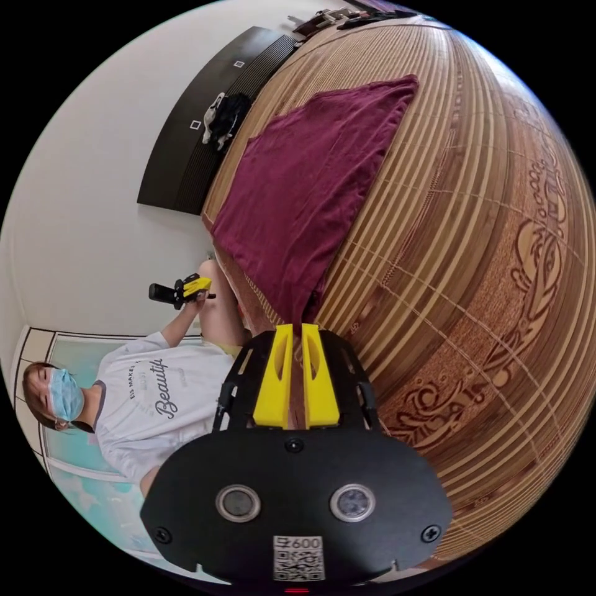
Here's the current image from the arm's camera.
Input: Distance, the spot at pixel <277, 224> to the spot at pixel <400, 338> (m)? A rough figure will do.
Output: 0.28 m
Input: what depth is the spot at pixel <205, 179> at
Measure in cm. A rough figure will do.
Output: 114 cm
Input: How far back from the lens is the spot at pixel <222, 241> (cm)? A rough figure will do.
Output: 55 cm
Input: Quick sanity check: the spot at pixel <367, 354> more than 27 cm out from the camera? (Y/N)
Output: N
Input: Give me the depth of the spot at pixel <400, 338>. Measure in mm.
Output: 129 mm
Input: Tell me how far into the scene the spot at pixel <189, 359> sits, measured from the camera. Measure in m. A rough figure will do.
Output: 0.55 m
